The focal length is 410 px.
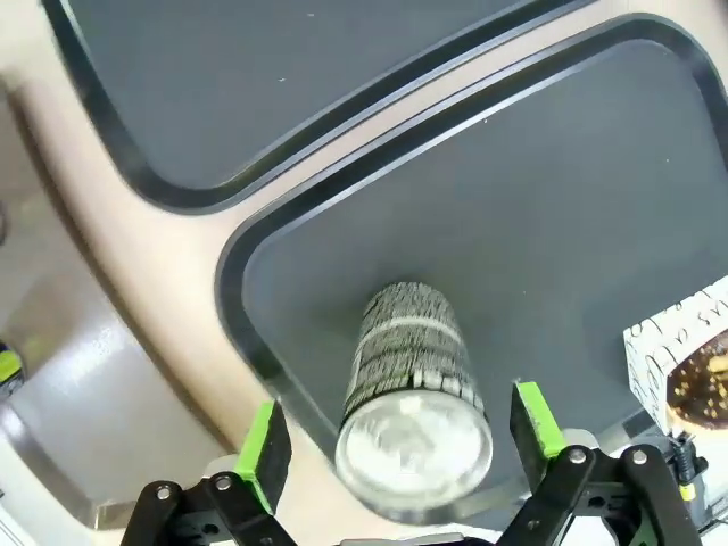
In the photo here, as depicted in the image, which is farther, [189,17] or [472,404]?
[189,17]

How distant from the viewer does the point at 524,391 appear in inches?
4.98

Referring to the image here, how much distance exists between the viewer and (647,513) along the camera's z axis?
67 millimetres

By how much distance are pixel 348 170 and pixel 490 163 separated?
7.4 centimetres

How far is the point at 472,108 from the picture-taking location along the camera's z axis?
19.1 cm

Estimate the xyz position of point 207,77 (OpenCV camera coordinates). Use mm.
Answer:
(-90, -118, 190)

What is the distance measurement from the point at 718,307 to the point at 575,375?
0.110m

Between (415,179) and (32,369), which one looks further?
(32,369)

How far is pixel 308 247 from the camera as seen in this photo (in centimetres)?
22.3

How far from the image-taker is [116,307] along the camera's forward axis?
0.783ft

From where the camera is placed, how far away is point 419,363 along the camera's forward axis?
136 mm

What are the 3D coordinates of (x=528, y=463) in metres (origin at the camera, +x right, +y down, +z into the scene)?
(0.047, 0.051, 0.111)

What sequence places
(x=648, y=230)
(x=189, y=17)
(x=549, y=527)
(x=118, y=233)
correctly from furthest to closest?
(x=118, y=233) > (x=648, y=230) > (x=189, y=17) > (x=549, y=527)

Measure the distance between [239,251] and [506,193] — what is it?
0.151 m

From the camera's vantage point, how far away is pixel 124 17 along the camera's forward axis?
0.572 ft

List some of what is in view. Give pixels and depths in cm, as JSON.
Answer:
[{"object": "can", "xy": [415, 388], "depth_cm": 12.2}]

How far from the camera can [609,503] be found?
0.276 feet

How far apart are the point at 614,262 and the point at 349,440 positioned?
188mm
